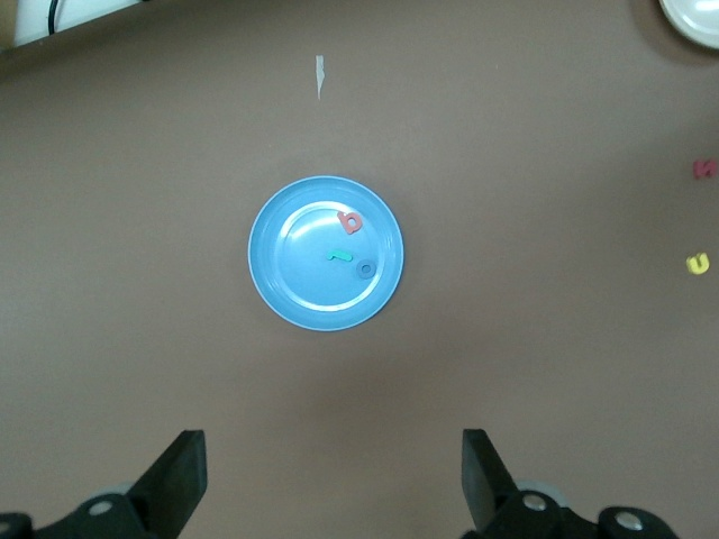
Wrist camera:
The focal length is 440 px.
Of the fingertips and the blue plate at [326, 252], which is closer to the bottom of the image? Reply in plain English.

The fingertips are closer to the bottom edge than the blue plate at [326, 252].

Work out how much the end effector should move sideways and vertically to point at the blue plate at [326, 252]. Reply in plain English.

I'd say 39mm to the left and 55mm up.

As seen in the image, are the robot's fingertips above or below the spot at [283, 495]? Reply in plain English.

In the image, the robot's fingertips are above the spot at [283, 495].

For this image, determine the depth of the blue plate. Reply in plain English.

Somewhere near 572mm.

